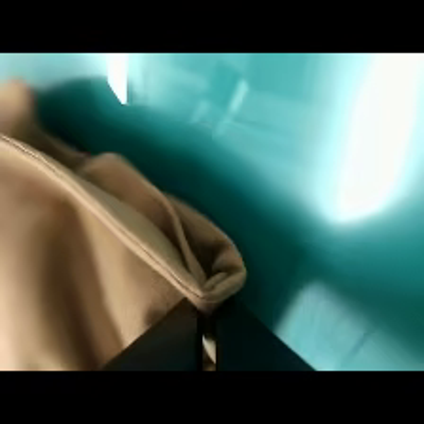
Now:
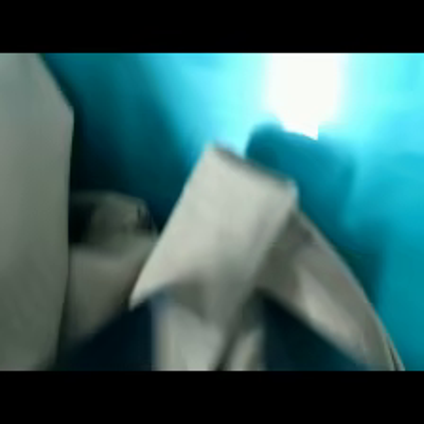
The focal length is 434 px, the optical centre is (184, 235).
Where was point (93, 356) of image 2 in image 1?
on the gripper
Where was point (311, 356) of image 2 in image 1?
on the gripper
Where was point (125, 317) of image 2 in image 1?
on the gripper
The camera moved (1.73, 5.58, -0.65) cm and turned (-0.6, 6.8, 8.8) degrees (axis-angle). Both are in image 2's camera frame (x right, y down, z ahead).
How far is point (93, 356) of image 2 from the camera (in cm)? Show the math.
In image 1: it moves with the camera, so can't triangulate
Estimated depth ≈ 11.1 cm
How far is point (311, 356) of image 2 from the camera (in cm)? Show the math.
In image 1: it moves with the camera, so can't triangulate
Estimated depth ≈ 11.1 cm
